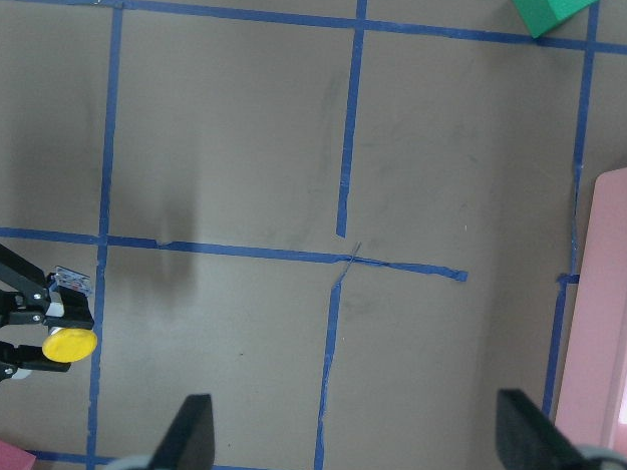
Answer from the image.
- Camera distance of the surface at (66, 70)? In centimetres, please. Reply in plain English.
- The estimated depth of the surface at (66, 70) from the camera is 47.0 cm.
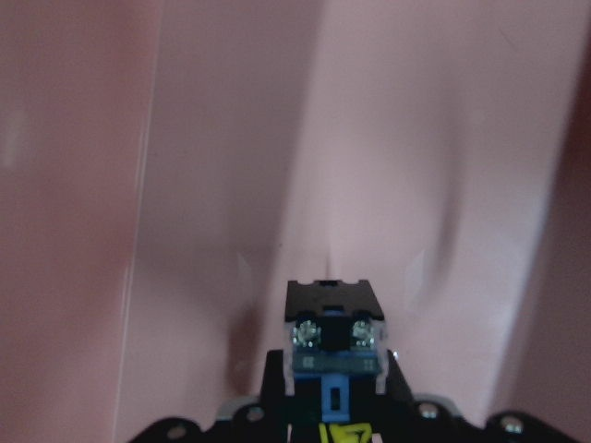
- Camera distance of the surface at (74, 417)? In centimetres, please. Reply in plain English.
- The estimated depth of the surface at (74, 417) from the camera is 15.8 cm.
